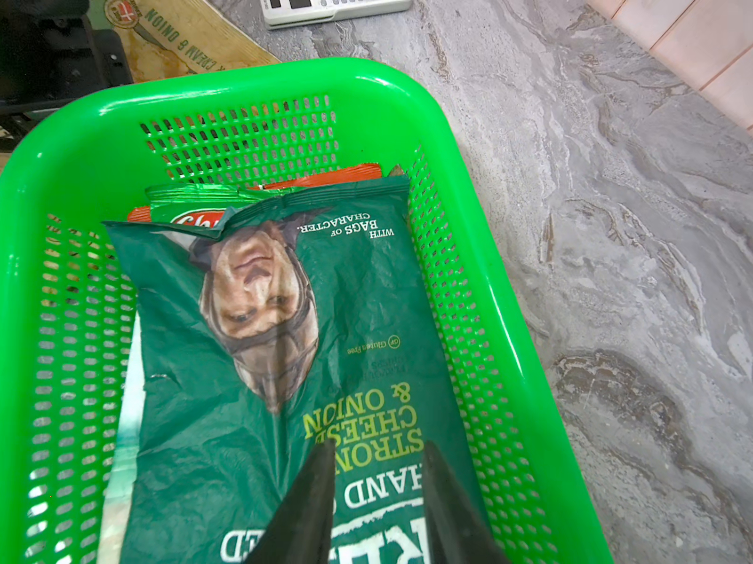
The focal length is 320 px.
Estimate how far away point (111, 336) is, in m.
0.206
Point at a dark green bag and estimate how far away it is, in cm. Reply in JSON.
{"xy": [294, 351], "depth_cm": 18.4}
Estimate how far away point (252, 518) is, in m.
0.157
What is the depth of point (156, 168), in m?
0.227
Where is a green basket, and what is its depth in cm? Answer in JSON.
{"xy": [250, 126], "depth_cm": 22.5}
